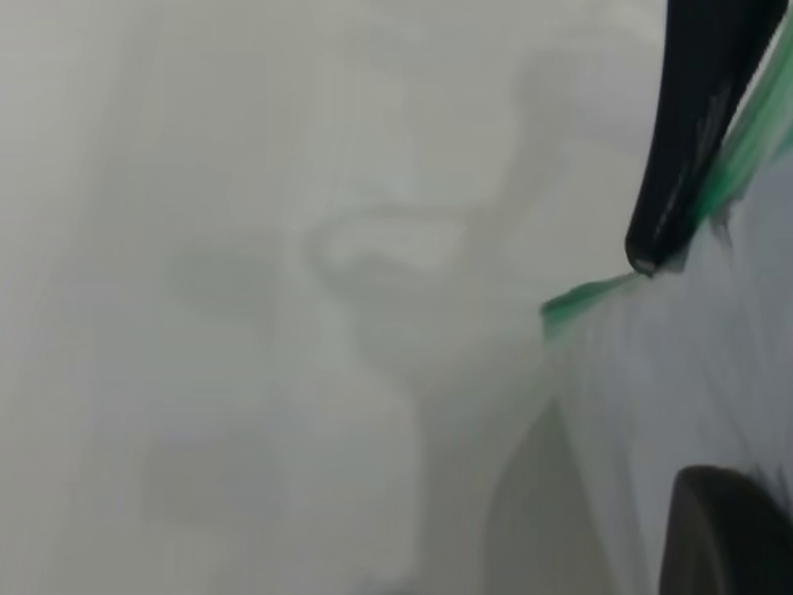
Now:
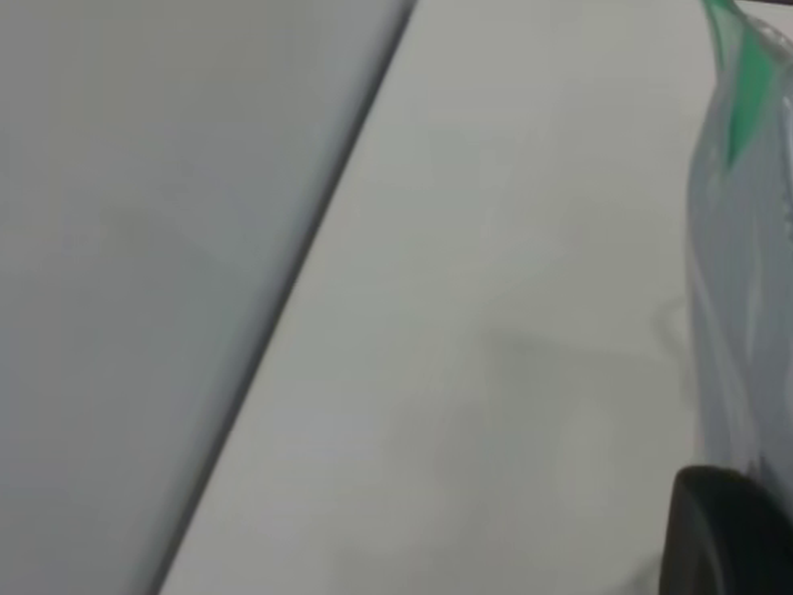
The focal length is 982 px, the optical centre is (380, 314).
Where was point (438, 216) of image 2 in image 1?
[64, 57]
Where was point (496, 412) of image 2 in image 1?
[148, 295]
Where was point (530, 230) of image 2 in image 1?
[179, 67]
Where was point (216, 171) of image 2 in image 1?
out of view
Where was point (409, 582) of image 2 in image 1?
[46, 521]
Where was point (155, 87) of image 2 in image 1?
out of view
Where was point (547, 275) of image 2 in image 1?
[203, 121]
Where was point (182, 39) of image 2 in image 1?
out of view
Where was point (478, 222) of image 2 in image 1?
[115, 62]
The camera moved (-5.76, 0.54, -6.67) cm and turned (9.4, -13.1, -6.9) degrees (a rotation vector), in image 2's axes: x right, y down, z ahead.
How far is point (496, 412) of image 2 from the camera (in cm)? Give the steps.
Same point in image 1: (148, 295)
Lens distortion: small
With the camera's turn undone = (148, 295) rotated by (-9.4, 13.1, 6.9) degrees = (370, 442)
Disparity in x = 370 - 496 = -126 px
Pixels from centre = 370 - 380 = -10 px
Depth = (focal length · move right - pixels from centre · move ahead) / disparity = (982 · (-5.76) - (-10) · (-6.67)) / (-126) = (-5656.32 - 66.7) / (-126) = -5723.02 / (-126) = 45.4 cm
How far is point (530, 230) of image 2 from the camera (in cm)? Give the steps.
Same point in image 1: (179, 67)
Lens distortion: small
With the camera's turn undone = (179, 67) rotated by (-9.4, 13.1, 6.9) degrees = (429, 228)
Disparity in x = 429 - 530 = -101 px
Pixels from centre = 429 - 380 = 49 px
Depth = (focal length · move right - pixels from centre · move ahead) / disparity = (982 · (-5.76) - 49 · (-6.67)) / (-101) = (-5656.32 - (-326.83)) / (-101) = -5329.49 / (-101) = 52.8 cm
